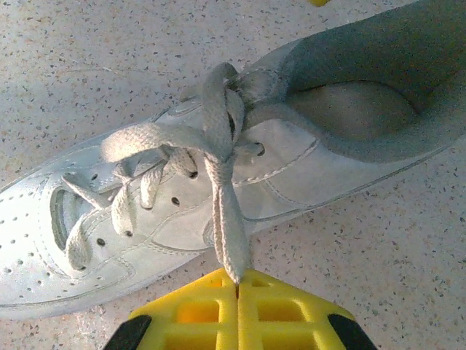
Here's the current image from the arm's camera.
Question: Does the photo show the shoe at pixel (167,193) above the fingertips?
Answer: Yes

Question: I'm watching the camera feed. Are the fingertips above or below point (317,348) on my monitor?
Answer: Above

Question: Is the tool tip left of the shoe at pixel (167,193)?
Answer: No

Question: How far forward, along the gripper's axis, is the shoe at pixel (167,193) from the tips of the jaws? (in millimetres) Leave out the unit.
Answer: 32

